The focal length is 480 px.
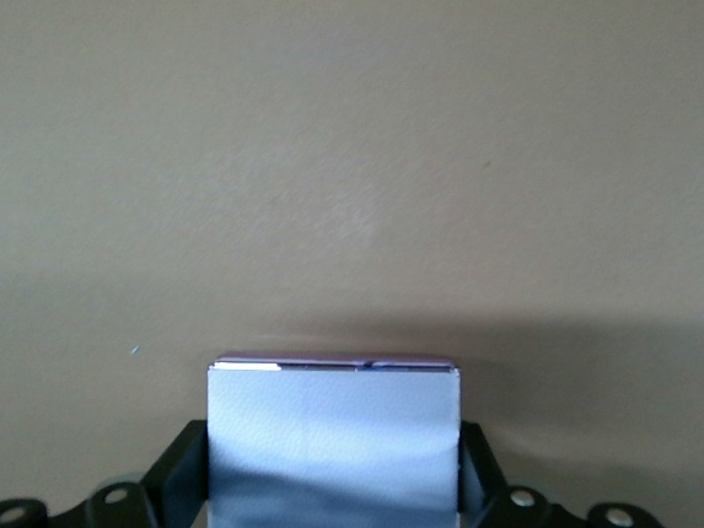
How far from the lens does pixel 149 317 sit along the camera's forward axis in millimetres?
163

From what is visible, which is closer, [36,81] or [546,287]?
[546,287]

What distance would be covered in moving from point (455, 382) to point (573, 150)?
0.265 feet

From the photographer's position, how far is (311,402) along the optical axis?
13.5 centimetres

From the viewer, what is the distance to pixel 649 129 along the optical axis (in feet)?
0.468

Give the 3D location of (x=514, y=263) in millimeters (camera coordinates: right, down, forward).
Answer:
(51, 0, 147)

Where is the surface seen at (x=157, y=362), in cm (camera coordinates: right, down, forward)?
(-6.5, 3.3, 16.2)

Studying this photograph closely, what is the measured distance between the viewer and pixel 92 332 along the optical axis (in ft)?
0.544

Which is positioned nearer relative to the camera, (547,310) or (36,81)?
(547,310)

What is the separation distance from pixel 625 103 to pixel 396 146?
0.073 m

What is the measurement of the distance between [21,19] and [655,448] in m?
0.257

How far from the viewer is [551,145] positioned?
0.147 metres

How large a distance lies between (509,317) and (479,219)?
32mm

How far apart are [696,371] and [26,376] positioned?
220 mm

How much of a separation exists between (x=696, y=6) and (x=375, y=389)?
0.500 feet

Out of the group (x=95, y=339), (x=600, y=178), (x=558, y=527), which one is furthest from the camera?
(x=95, y=339)

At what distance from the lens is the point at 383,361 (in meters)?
0.139

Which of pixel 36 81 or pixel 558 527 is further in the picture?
pixel 36 81

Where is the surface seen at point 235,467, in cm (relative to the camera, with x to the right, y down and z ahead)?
(-3.3, 5.8, 13.6)

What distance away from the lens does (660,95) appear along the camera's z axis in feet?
0.468

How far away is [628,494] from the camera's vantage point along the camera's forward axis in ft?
0.460

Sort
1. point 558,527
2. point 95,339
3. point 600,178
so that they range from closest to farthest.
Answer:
point 558,527 < point 600,178 < point 95,339

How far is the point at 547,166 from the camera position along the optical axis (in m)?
0.147
